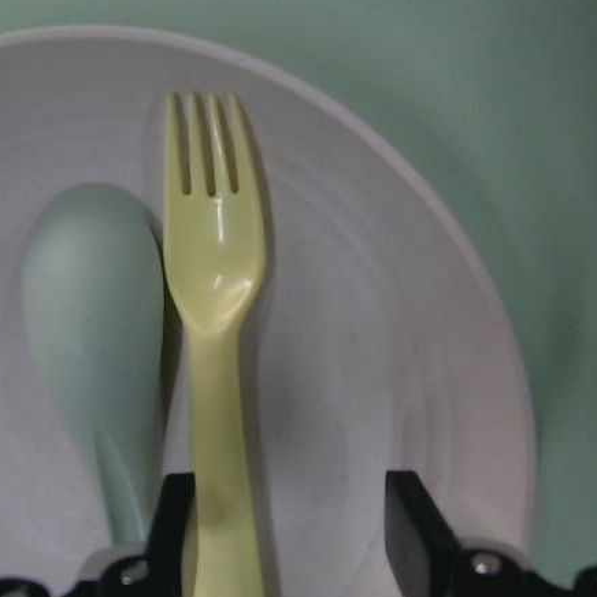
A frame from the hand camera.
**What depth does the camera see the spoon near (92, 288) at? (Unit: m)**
About 0.154 m

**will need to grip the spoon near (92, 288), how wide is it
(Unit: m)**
About 0.030 m

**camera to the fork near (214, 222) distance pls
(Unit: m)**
About 0.157 m

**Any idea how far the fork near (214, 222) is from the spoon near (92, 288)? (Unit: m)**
About 0.034 m

